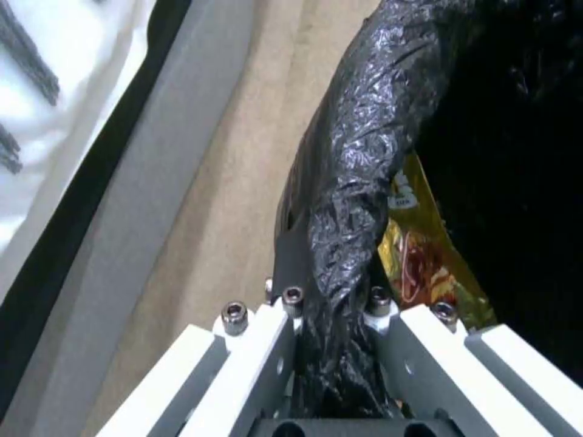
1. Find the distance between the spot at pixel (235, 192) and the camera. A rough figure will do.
Looks like 24 in.
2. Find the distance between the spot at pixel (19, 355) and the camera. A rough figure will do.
Looks like 11 in.
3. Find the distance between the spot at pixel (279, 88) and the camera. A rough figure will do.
Looks like 28 in.
